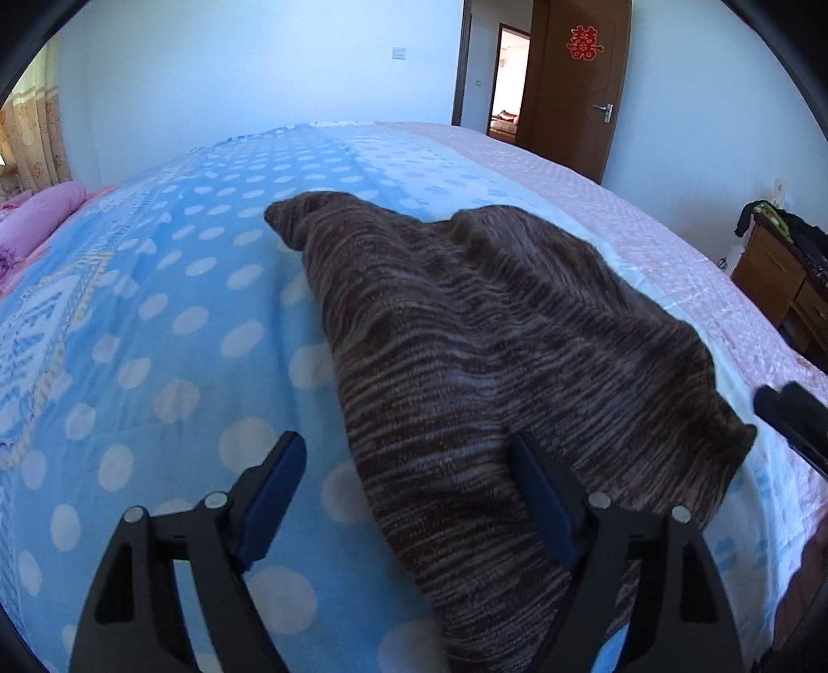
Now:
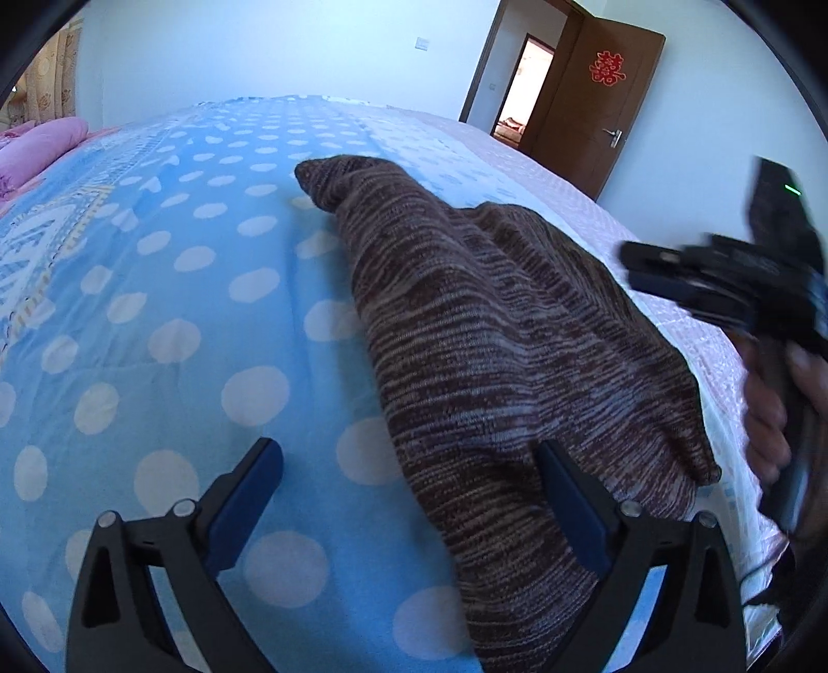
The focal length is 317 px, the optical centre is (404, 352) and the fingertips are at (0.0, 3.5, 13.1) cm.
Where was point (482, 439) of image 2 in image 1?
[442, 482]
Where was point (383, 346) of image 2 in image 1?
[346, 395]
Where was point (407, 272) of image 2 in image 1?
[361, 318]
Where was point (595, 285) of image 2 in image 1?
[582, 277]
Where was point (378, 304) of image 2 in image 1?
[343, 351]
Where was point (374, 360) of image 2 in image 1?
[342, 407]
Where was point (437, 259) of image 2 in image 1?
[385, 300]
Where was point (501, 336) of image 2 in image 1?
[460, 372]
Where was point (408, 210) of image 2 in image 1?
[355, 251]
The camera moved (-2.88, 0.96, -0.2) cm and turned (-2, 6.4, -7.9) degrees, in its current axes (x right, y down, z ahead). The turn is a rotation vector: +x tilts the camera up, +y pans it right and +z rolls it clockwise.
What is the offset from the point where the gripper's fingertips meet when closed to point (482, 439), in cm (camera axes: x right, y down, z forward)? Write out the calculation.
In image 1: (442, 482)
Lens distortion: small
Corrected for the turn = (442, 482) rotated by (2, -6.4, 7.9) degrees = (389, 470)
Shift in x = 389 - 482 = -93 px
Pixels from centre = 389 - 404 = -15 px
Depth = (focal length * move right - pixels from centre * move ahead) / shift = (317 * (-2.88) - (-15) * (-0.2)) / (-93) = (-912.96 - 3) / (-93) = -915.96 / (-93) = 9.8 cm
Right of the camera = (x - centre x) * depth / focal length = (482 - 404) * 9.8 / 317 = 2.4 cm
Down from the camera = (y - centre y) * depth / focal length = (439 - 352) * 9.8 / 317 = 2.7 cm
From the fingertips = (right, down, depth) - fingertips = (2.4, 2.7, 9.8) - (0.0, 3.5, 13.1) = (2.4, -0.8, -3.3) cm
Is that point where the fingertips would close? maybe
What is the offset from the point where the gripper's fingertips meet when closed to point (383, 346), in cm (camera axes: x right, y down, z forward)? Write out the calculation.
In image 1: (346, 395)
Lens distortion: small
Corrected for the turn = (346, 395) rotated by (2, -6.4, 7.9) degrees = (304, 374)
Shift in x = 304 - 383 = -79 px
Pixels from centre = 304 - 404 = -100 px
Depth = (focal length * move right - pixels from centre * move ahead) / shift = (317 * (-2.88) - (-100) * (-0.2)) / (-79) = (-912.96 - 20) / (-79) = -932.96 / (-79) = 11.8 cm
Right of the camera = (x - centre x) * depth / focal length = (383 - 404) * 11.8 / 317 = -0.8 cm
Down from the camera = (y - centre y) * depth / focal length = (346 - 352) * 11.8 / 317 = -0.2 cm
From the fingertips = (right, down, depth) - fingertips = (-0.8, -0.2, 11.8) - (0.0, 3.5, 13.1) = (-0.8, -3.7, -1.3) cm
Is that point where the fingertips would close? no
